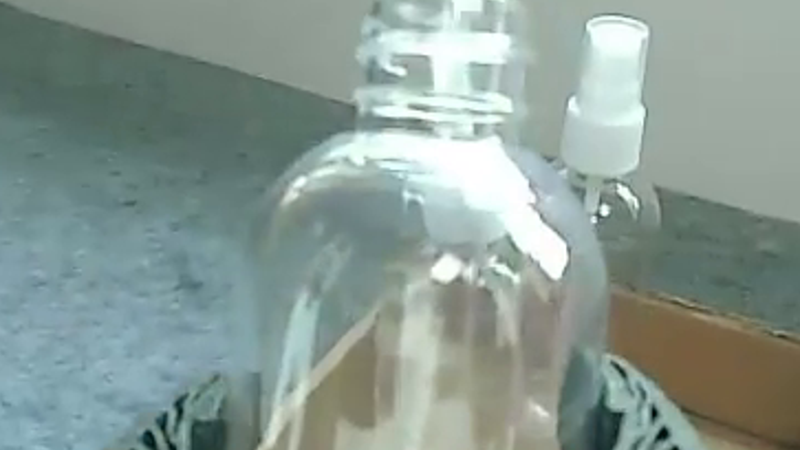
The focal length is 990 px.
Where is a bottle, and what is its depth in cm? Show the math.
Position in the image: (428, 296)
Opposite edges: (259, 344), (599, 392)
Apparent size = sqrt((599 - 259)**2 + (392 - 344)**2) = 343 px
Actual size ~ 4.5 cm
Depth = focal length * actual size / apparent size = 990 * 4.5 / 343 = 13.0 cm
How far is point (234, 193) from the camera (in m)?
0.469
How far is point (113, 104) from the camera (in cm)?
55.0
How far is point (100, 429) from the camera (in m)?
0.326
